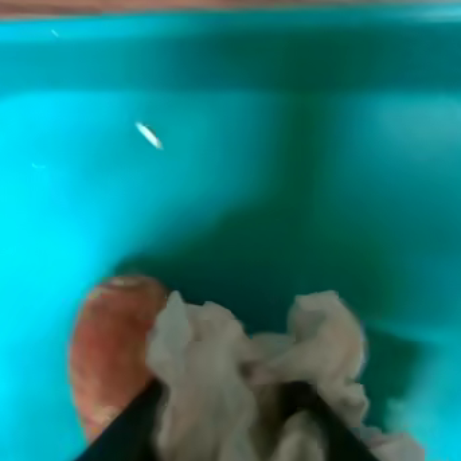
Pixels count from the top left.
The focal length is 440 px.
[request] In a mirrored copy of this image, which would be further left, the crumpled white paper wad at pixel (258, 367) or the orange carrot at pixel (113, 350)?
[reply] The crumpled white paper wad
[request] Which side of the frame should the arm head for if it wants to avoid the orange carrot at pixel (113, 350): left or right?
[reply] Right
